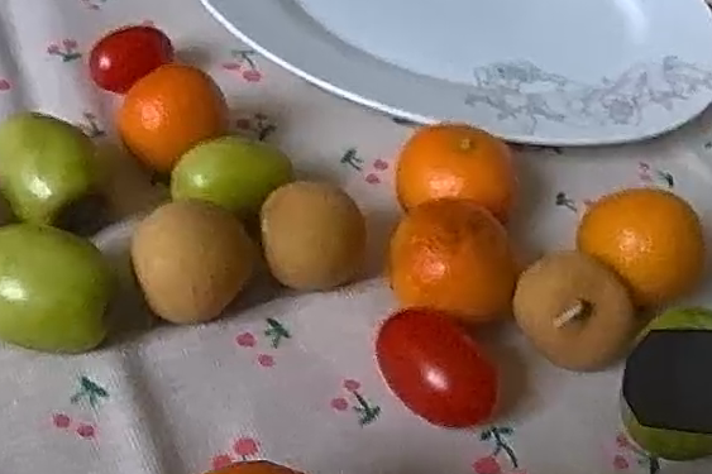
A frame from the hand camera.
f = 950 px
Question: Which way should a virtual pan shift the view, right or left, so that the brown fruit seen at column 574, row 305 drifts toward the centre?
Answer: right

Question: Which direction, right or left from the camera's perspective, does the red tomato seen at column 440, row 374 travel if someone pushes it directly toward the brown fruit seen at column 574, row 305?
Answer: right

